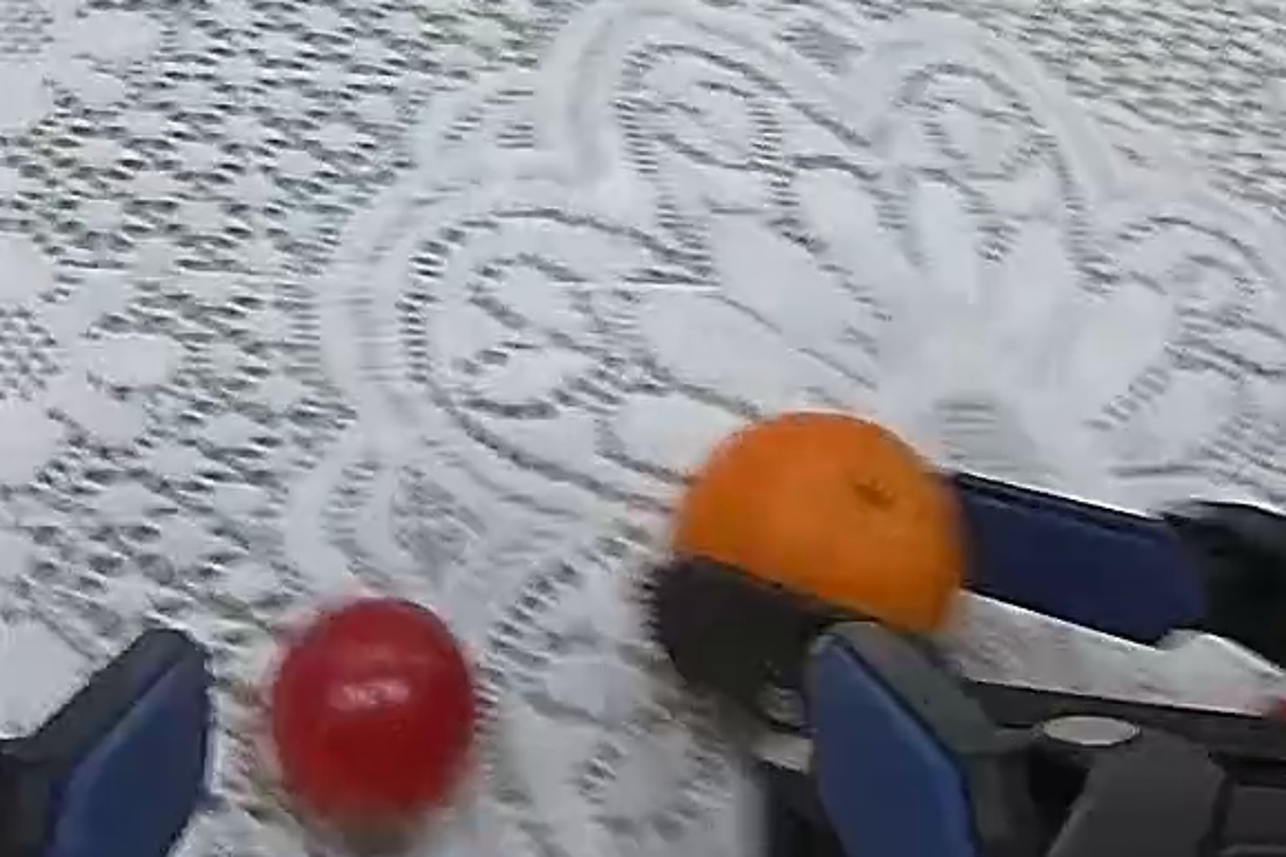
Q1. Which side of the image would the orange seen at (x=825, y=505) move toward on its way to the small red fruit seen at (x=367, y=704), the left or the right?
A1. left

Q2. To reach the orange seen at (x=825, y=505), which vertical direction in the picture must the small red fruit seen at (x=367, y=704) travel?
A2. up

Q3. Is the small red fruit seen at (x=367, y=704) too wide to go between the gripper's fingers at their full opening of 4cm? Return a boolean.
A3. false

